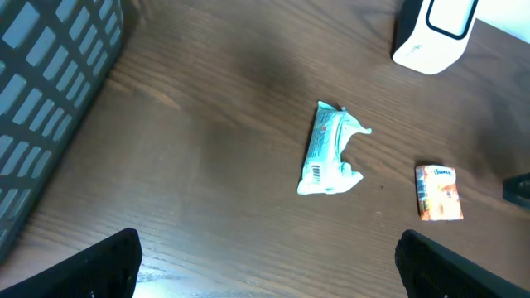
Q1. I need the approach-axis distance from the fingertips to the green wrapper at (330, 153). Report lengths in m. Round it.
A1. Approximately 0.23 m

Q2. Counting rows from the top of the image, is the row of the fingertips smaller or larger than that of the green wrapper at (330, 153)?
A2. Larger

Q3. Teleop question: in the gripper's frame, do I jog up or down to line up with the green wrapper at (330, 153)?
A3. Down

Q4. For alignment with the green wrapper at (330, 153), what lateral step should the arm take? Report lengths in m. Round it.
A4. Right: 0.08 m

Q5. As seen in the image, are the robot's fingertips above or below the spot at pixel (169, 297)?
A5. Above

